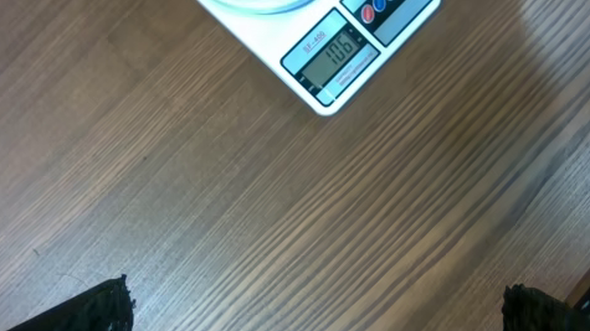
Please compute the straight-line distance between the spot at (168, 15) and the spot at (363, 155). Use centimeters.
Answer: 20.7
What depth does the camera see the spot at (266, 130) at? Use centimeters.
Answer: 34.4
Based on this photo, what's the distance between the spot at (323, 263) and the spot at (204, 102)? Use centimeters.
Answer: 16.8
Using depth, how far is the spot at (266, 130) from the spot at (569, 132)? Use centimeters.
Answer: 26.6
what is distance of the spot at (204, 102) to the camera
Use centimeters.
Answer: 34.8
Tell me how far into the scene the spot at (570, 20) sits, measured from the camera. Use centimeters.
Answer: 34.4
